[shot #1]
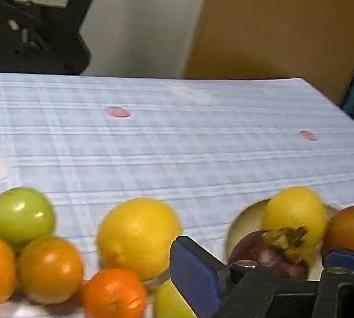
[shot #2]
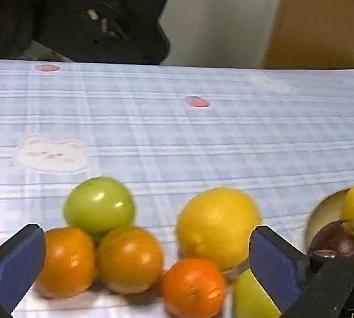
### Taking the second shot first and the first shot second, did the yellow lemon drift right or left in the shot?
left

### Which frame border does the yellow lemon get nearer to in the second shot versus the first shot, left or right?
right

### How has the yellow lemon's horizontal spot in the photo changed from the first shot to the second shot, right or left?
right

